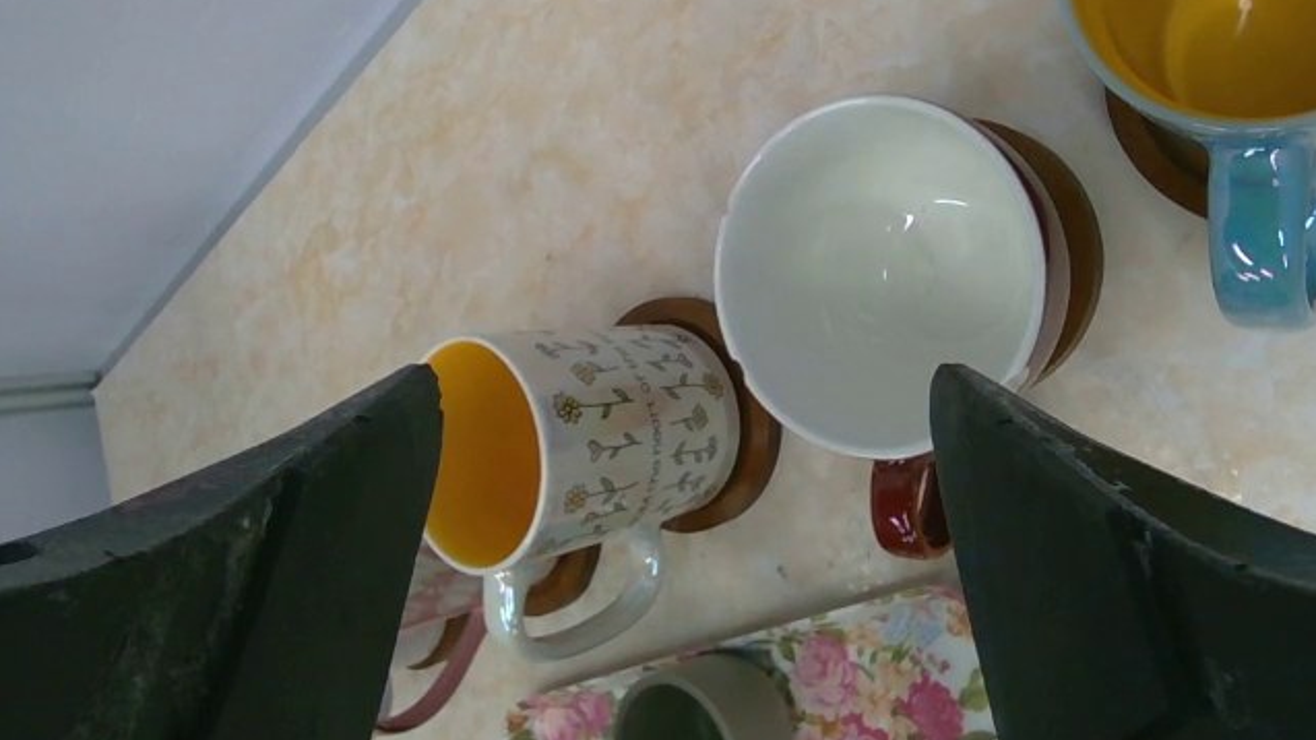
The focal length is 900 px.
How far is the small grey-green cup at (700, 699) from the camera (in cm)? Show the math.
Real size ~ 7.0 cm
Endpoints: (622, 699), (784, 699)
Apparent size = 784 - 622 = 162 px
Depth = focal length * real size / apparent size = 900 * 7.0 / 162 = 38.9 cm
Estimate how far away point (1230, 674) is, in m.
0.066
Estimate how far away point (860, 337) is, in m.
0.324
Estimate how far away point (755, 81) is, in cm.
41.1
